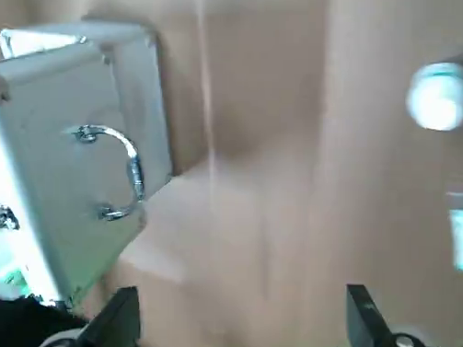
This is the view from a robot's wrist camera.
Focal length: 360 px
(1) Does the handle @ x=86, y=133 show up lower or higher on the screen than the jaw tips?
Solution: higher
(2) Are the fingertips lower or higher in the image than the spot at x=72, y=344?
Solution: higher
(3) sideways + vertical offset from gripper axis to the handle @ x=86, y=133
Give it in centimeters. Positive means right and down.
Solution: -19.5, -5.9
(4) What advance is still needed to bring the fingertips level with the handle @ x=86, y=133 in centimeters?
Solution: 25.6
